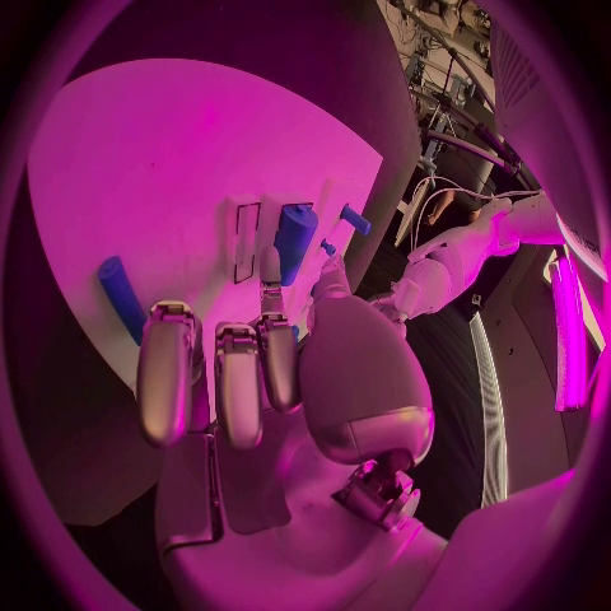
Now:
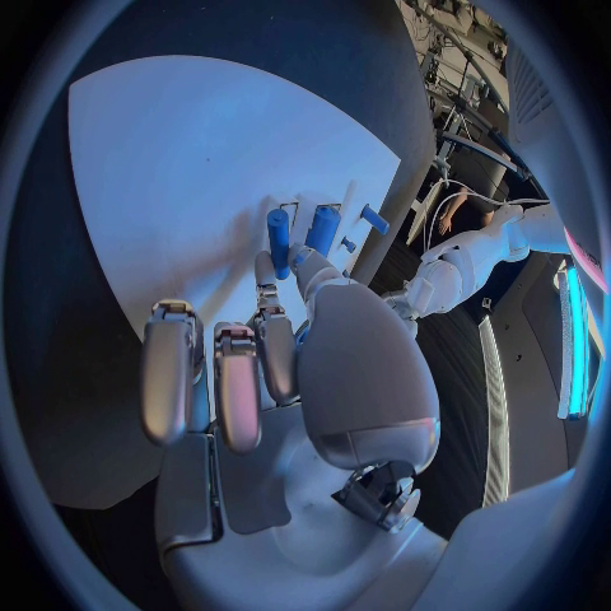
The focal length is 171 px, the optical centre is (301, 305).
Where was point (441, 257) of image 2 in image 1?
[428, 256]
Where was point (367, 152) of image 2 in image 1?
[343, 148]
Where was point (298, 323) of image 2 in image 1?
hidden
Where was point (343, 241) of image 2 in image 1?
[321, 244]
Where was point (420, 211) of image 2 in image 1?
[408, 213]
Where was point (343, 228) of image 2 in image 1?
[321, 230]
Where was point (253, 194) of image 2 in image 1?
[211, 197]
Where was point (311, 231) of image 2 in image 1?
[278, 233]
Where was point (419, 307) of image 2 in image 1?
[406, 309]
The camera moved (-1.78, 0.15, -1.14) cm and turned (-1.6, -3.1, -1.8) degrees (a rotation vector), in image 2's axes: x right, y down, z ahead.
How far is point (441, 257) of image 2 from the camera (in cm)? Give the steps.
In image 1: (428, 256)
Lens distortion: too large to triangulate
Depth ~ 28.7 cm
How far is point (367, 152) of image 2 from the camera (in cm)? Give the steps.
In image 1: (343, 148)
Lens distortion: too large to triangulate
Depth ~ 16.4 cm
